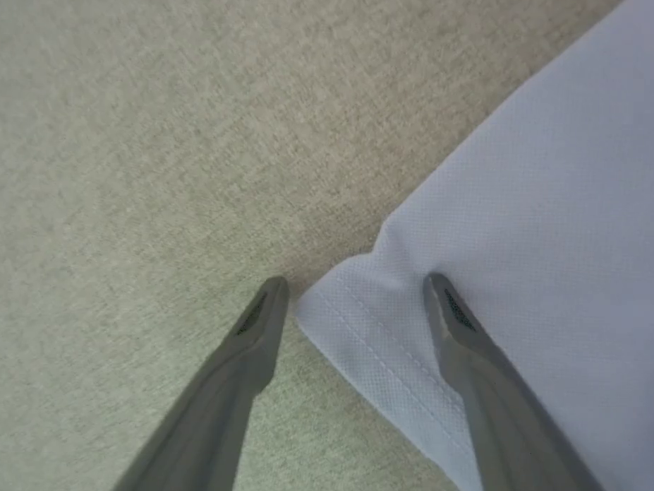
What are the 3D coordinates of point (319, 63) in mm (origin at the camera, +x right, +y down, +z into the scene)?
(-2, -54, 103)

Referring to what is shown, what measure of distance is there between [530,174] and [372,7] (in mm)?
66

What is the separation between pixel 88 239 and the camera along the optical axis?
0.436ft

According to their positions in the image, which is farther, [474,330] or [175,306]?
[175,306]

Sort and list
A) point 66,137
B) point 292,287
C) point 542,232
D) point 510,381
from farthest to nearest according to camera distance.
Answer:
1. point 66,137
2. point 292,287
3. point 542,232
4. point 510,381

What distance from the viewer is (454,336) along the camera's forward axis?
7.4 centimetres

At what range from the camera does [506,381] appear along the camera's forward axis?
2.43 inches

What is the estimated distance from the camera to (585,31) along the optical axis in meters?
0.080

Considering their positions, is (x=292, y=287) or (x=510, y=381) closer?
(x=510, y=381)

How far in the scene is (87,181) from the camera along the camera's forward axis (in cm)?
13.1

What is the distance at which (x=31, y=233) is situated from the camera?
0.463 feet

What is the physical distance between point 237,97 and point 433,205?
0.070 metres

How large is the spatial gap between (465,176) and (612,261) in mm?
46

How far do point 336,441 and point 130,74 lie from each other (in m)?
0.139

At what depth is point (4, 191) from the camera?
5.62 inches

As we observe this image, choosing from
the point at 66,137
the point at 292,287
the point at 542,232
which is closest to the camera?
the point at 542,232

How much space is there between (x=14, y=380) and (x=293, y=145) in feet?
0.489

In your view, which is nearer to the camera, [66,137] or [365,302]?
[365,302]

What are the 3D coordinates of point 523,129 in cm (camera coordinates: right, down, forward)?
(5.2, -3.1, 8.5)

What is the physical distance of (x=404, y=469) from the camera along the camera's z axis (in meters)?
0.104

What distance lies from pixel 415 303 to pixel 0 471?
7.69 inches

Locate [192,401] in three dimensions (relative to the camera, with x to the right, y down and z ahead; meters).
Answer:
(-0.024, 0.028, 0.066)

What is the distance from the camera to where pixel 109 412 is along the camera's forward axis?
0.444 ft
